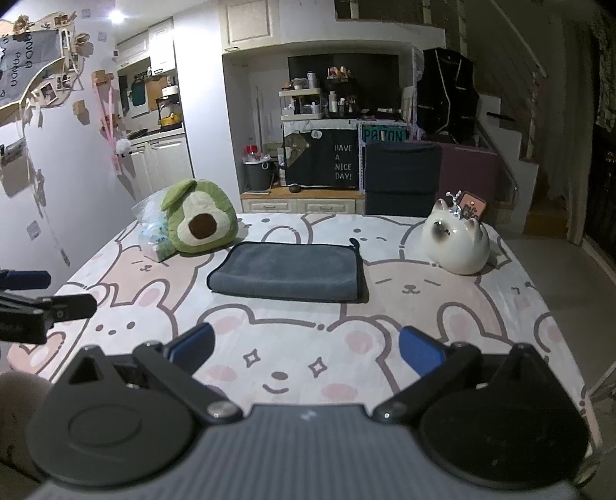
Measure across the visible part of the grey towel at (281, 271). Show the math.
Physical size ≈ 30.4 cm
Opposite edges: (209, 274), (362, 269)
Apparent size = √((362 − 209)² + (274 − 269)²) = 153 px
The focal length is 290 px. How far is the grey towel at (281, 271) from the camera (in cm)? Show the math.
Distance from the camera = focal length × physical size / apparent size = 290 × 30.4 / 153 = 57.6 cm
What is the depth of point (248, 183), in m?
2.450
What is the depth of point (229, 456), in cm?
4.2
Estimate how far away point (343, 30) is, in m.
1.504
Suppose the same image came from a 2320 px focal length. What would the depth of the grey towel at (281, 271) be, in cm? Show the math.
Distance from the camera = focal length × physical size / apparent size = 2320 × 30.4 / 153 = 461.0 cm
